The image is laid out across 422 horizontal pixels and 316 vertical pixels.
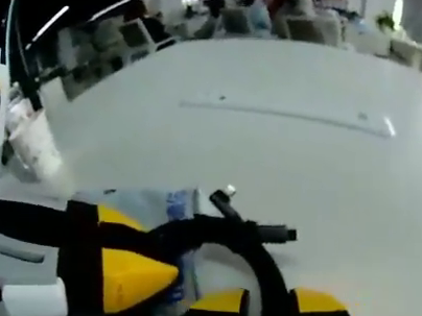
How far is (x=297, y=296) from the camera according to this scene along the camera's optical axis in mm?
79

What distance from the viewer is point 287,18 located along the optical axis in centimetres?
135.2

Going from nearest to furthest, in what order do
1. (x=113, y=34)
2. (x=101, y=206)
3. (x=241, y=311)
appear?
(x=241, y=311) → (x=101, y=206) → (x=113, y=34)

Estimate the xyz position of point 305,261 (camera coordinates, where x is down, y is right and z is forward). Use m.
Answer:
(0.065, 0.058, 0.119)

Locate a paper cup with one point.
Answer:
[30, 147]

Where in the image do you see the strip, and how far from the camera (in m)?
(291, 116), 0.257 m

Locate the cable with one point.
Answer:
[260,251]

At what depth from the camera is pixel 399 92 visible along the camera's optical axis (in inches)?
12.32

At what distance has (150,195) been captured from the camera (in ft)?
0.57

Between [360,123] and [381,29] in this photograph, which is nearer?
[360,123]

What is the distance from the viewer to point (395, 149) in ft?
0.60

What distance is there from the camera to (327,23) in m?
1.22

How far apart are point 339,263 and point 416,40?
5.16 meters

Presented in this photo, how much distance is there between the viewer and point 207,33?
2402 mm

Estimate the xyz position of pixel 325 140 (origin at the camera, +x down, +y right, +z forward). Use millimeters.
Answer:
(-22, 118, 211)

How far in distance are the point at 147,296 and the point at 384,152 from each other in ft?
0.82

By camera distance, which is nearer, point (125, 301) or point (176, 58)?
point (125, 301)

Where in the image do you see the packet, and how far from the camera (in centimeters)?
(145,209), 16.5 centimeters

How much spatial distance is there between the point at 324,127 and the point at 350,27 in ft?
9.03

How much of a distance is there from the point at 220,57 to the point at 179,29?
2905 millimetres

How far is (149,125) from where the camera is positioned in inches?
11.63
